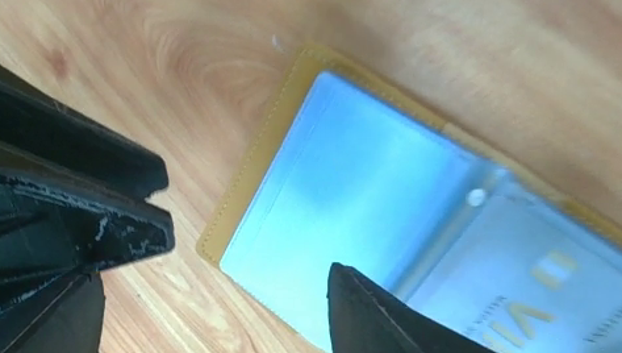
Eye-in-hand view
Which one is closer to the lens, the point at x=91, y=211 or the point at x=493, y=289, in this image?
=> the point at x=91, y=211
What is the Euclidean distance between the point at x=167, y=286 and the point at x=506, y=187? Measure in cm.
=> 16.2 cm
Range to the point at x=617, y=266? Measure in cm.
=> 18.0 cm
